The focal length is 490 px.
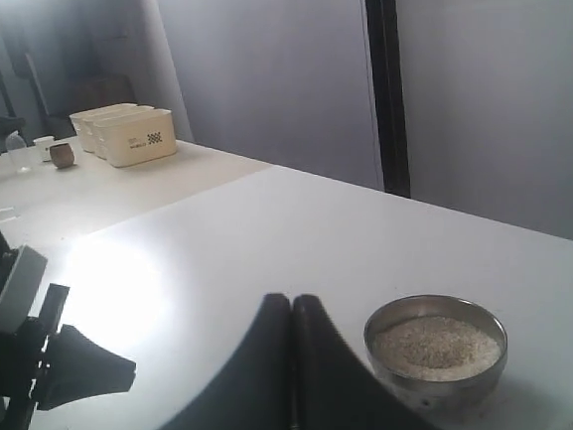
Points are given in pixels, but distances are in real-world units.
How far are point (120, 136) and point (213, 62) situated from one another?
30.13 inches

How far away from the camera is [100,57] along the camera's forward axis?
300.0 centimetres

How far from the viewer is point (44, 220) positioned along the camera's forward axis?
1228 millimetres

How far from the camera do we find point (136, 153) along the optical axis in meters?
1.663

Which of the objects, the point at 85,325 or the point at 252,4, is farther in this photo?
the point at 252,4

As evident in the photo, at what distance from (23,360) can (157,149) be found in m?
1.403

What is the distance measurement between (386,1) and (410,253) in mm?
925

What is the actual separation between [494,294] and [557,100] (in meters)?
0.699

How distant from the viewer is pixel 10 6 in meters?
2.810

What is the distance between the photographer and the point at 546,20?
1096 millimetres

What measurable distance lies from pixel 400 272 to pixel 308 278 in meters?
0.142

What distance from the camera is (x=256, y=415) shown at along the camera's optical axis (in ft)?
0.224

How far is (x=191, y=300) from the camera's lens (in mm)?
761

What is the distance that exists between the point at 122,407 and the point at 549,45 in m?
1.128

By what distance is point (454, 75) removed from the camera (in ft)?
4.363

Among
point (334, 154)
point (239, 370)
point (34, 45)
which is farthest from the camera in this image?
point (34, 45)

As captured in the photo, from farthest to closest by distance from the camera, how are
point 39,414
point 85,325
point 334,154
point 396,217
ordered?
point 334,154 > point 396,217 > point 85,325 > point 39,414

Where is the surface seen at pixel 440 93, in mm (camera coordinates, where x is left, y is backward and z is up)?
(-437, -1386, 345)

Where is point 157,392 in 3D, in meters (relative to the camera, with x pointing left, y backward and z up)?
(0.150, -0.580, -0.206)

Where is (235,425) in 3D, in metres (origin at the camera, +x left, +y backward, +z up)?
(0.007, -0.066, -0.028)

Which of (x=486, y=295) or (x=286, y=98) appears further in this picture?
(x=286, y=98)

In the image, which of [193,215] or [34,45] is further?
[34,45]

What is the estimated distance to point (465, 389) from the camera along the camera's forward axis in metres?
0.455
